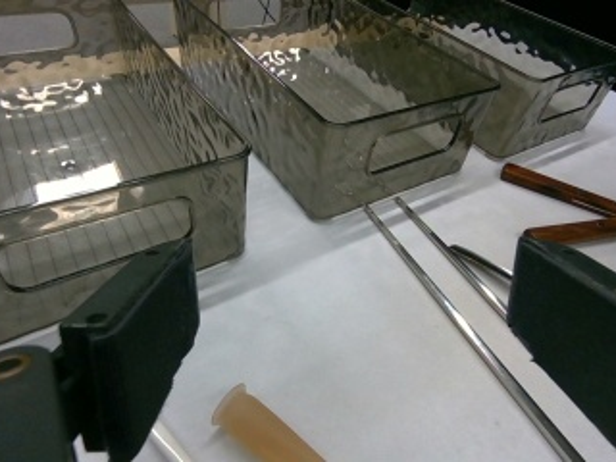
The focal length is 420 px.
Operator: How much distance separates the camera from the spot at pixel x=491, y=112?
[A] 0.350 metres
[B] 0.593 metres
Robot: A
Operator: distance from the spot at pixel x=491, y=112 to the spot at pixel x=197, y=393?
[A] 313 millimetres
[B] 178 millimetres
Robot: A
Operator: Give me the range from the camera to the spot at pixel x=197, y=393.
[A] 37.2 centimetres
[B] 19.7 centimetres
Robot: B
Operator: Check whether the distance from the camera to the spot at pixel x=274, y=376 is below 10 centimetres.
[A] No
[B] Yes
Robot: A
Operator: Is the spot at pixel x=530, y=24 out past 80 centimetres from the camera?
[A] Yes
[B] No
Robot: B
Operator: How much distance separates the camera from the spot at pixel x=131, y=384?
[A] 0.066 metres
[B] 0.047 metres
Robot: A
